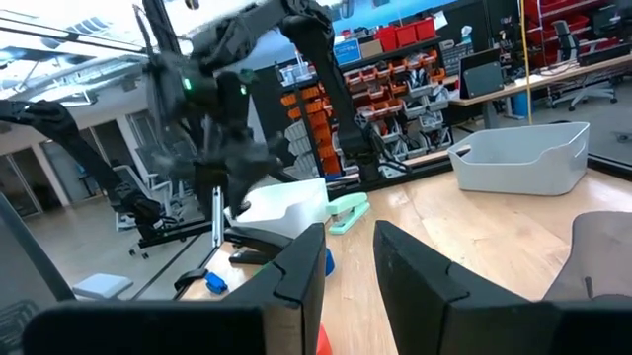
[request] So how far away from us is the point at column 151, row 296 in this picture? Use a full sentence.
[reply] From where the picture was taken, the point at column 151, row 296 is about 247.0 centimetres away.
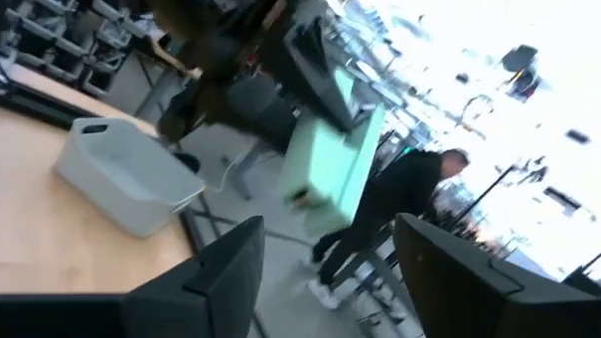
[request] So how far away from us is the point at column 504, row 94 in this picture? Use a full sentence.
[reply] From where the picture was taken, the point at column 504, row 94 is about 364.2 centimetres away.
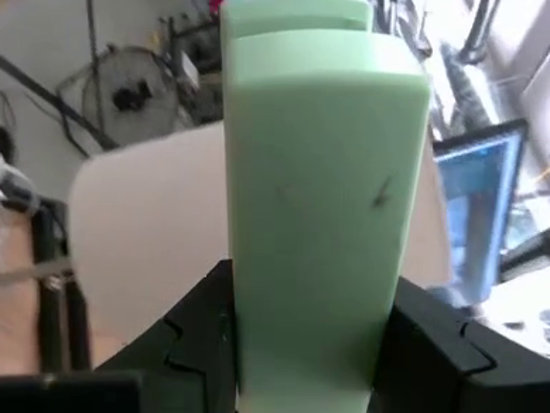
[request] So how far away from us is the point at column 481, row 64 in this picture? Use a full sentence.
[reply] From where the picture was taken, the point at column 481, row 64 is about 383.6 centimetres away.
